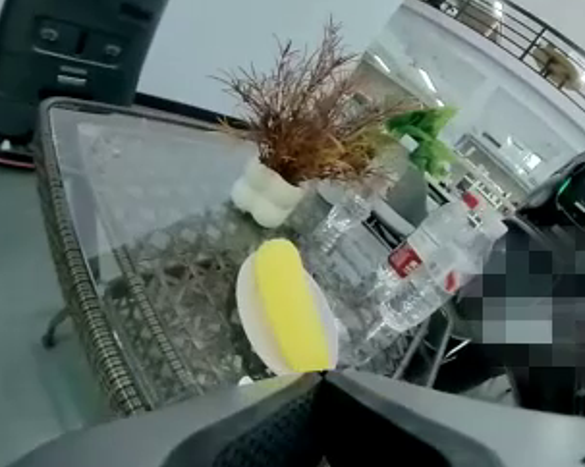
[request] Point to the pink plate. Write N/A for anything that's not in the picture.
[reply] N/A
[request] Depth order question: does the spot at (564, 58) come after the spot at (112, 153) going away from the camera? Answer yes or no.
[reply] Yes.
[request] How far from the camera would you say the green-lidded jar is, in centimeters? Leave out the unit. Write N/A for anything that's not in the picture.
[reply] N/A
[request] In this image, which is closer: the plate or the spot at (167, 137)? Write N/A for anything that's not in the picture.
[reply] plate
